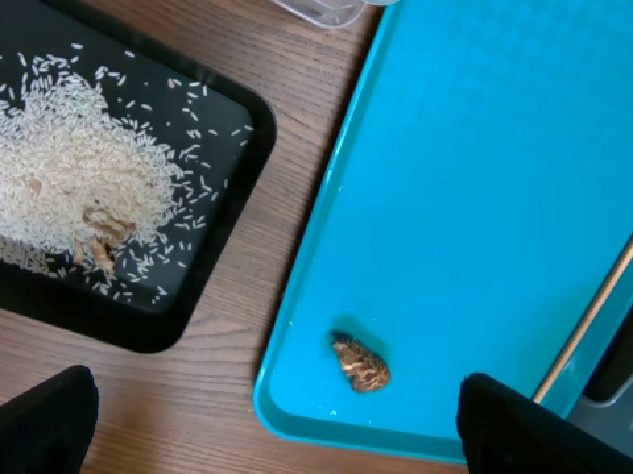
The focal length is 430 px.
<question>If I poke the teal tray near <517, 144> on its right side, will it slide toward the centre of the photo?</question>
<answer>yes</answer>
<question>If this photo were mirrored left to right, would the part of the teal tray near <517, 144> end up on the right half?</question>
<answer>no</answer>
